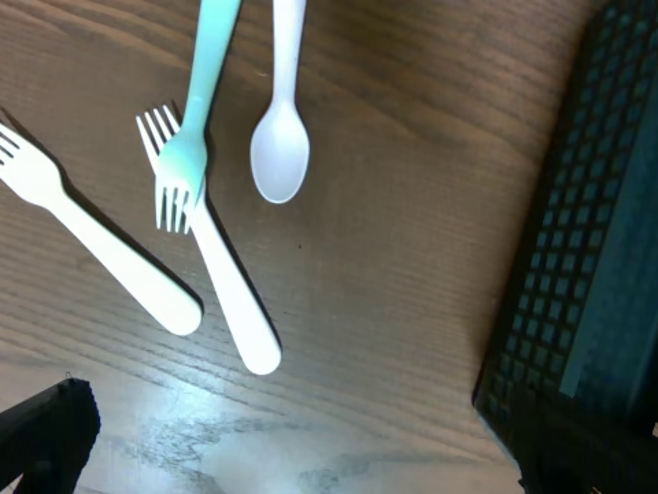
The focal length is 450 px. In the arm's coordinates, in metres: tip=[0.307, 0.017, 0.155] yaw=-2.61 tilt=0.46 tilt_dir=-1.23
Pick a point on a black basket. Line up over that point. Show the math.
Black basket: pixel (613, 331)
Spot straight below the gripper: (269, 304)
Gap right in the image ~ 0.215 m
Gap up in the image ~ -0.017 m
Image right, in the arm's axes = (cos(yaw), sin(yaw)) = (cos(-2.61), sin(-2.61)) = (-0.862, -0.507)
Image up, in the arm's axes = (-sin(yaw), cos(yaw)) = (0.507, -0.862)
Move = gap right * image right + gap up * image up = 0.215 * (-0.862, -0.507) + (-0.017) * (0.507, -0.862) = (-0.194, -0.094) m
Target = tip + move = (0.307, 0.017) + (-0.194, -0.094) = (0.113, -0.077) m
Length of the move = sqrt((-0.194)**2 + (-0.094)**2) = 0.216 m
Lined up before moving (within 0.02 m)? 0.216 >= 0.02, so no
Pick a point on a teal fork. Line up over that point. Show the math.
Teal fork: pixel (180, 177)
Spot straight below the gripper: (269, 304)
Gap right in the image ~ -0.049 m
Gap up in the image ~ 0.071 m
Image right, in the arm's axes = (cos(yaw), sin(yaw)) = (cos(-2.61), sin(-2.61)) = (-0.862, -0.507)
Image up, in the arm's axes = (-sin(yaw), cos(yaw)) = (0.507, -0.862)
Move = gap right * image right + gap up * image up = -0.049 * (-0.862, -0.507) + 0.071 * (0.507, -0.862) = (0.078, -0.036) m
Target = tip + move = (0.307, 0.017) + (0.078, -0.036) = (0.385, -0.019) m
Length of the move = sqrt(0.078**2 + (-0.036)**2) = 0.086 m
Lined up before moving (within 0.02 m)? 0.086 >= 0.02, so no
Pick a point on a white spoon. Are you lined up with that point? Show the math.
White spoon: pixel (281, 142)
Spot straight below the gripper: (269, 304)
Gap right in the image ~ 0.006 m
Gap up in the image ~ 0.093 m
Image right, in the arm's axes = (cos(yaw), sin(yaw)) = (cos(-2.61), sin(-2.61)) = (-0.862, -0.507)
Image up, in the arm's axes = (-sin(yaw), cos(yaw)) = (0.507, -0.862)
Move = gap right * image right + gap up * image up = 0.006 * (-0.862, -0.507) + 0.093 * (0.507, -0.862) = (0.042, -0.083) m
Target = tip + move = (0.307, 0.017) + (0.042, -0.083) = (0.349, -0.066) m
Length of the move = sqrt(0.042**2 + (-0.083)**2) = 0.093 m
Lined up (within 0.02 m)? 0.093 >= 0.02, so no
